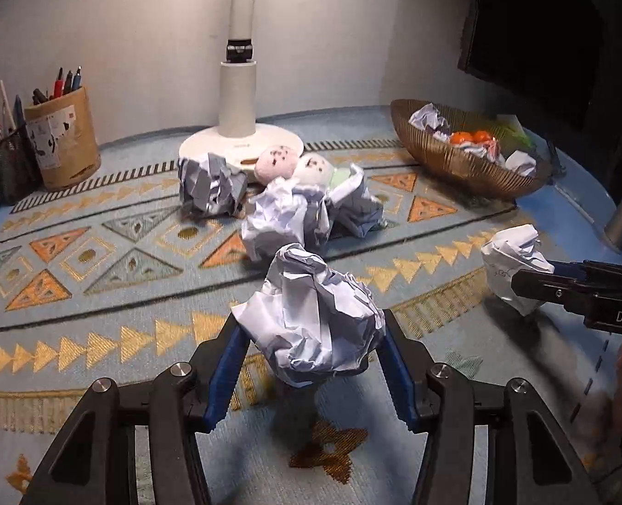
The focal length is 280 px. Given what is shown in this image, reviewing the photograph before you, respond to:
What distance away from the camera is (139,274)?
0.188 meters

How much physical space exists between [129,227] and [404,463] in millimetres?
280

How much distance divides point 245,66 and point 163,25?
0.148 meters

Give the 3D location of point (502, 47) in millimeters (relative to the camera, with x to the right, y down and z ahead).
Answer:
(360, -378, 326)

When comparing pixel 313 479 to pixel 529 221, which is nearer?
pixel 313 479

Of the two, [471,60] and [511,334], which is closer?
[511,334]

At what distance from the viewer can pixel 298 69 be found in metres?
0.372

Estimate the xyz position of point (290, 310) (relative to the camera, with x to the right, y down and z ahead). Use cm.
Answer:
(-0.7, 2.1, 10.0)

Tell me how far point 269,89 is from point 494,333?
0.426 metres

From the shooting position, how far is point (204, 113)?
36.5cm

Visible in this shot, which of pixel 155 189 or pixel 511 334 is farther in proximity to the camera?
pixel 155 189

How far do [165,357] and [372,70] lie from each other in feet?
1.662

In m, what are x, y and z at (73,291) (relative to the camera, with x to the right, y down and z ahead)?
(-0.188, 0.033, 0.163)

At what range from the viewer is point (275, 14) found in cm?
29.4

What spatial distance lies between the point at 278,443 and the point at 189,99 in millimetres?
420

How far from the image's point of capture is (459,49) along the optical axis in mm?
425

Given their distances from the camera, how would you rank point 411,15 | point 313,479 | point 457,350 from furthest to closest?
point 411,15
point 457,350
point 313,479

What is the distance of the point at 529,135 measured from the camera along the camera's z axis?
51.5cm

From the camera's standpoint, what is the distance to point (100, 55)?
230 mm

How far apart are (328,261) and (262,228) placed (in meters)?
0.063

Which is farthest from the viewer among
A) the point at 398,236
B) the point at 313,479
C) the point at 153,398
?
the point at 398,236

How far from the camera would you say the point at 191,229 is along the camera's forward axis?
0.230 metres

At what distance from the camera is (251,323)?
9.8cm
